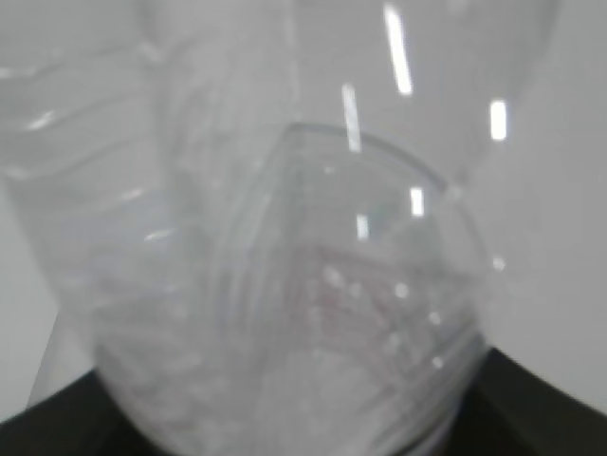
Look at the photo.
[request] Is the surface at (452, 13) at a shallower depth than the surface at (581, 364)? Yes or no?
[reply] no
[request] Next, the distance between the surface at (452, 13) and the surface at (586, 180). Report lengths in inches. No need to be exact. Say it as you would aloud.
[reply] five inches
[request] What is the distance between the camera and the surface at (535, 273), in inches? No need to be exact. Say it as you would aloud.
[reply] ten inches
[request] Please compute the straight-line distance between the surface at (535, 273) and the surface at (581, 364). Report lengths in inches. No need to be exact. Say it as you would aloud.
[reply] two inches
[request] What's the z-distance of the surface at (556, 207) from the camera, in inches? No need to be exact. Say it as you would aloud.
[reply] ten inches
